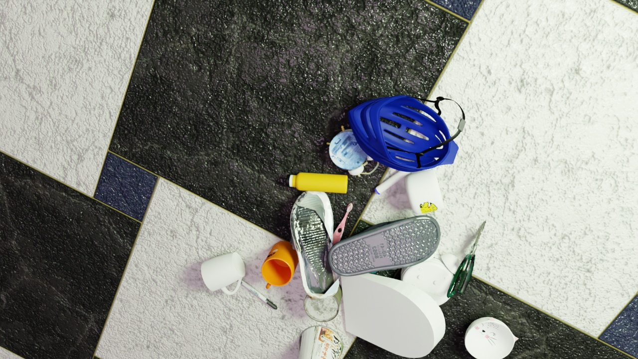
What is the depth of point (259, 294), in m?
1.222
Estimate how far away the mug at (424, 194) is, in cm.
103.4
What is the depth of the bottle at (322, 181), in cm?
108.7
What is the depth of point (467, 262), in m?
1.075
